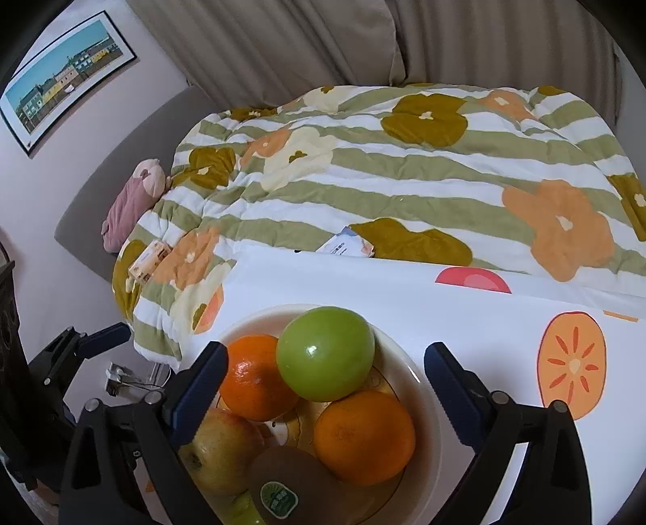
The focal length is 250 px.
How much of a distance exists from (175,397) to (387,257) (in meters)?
0.410

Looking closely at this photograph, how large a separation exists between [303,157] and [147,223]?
1.933 feet

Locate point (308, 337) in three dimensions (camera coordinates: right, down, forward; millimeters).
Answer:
(-7, 30, 120)

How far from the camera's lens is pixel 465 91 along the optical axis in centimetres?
62.0

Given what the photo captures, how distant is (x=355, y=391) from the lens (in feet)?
0.422

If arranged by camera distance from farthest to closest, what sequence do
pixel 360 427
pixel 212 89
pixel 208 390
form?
pixel 212 89 → pixel 360 427 → pixel 208 390

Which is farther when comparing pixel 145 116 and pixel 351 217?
pixel 145 116

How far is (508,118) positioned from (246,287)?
28.57 inches

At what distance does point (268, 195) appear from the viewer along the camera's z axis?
661 mm

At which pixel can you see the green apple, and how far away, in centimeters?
(327,351), 11.5 centimeters

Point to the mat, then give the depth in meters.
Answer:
(484, 323), 0.151 meters

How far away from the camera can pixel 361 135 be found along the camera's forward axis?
24.22 inches

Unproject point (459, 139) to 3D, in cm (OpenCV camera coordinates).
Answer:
(33.2, -33.3, 46.9)

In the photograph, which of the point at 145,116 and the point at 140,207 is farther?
the point at 145,116

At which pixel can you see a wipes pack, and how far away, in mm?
(347, 244), 459 mm

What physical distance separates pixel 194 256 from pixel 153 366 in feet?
2.839

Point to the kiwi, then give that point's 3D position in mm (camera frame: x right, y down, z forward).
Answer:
[307, 480], at (-7, 98, 88)

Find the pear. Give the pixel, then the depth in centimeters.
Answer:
(222, 452), 11.3 centimeters

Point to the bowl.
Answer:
[424, 387]

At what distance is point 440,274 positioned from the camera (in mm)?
198

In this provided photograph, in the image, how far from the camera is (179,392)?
69 millimetres

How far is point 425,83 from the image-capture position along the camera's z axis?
699 millimetres

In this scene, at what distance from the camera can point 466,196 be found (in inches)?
16.04
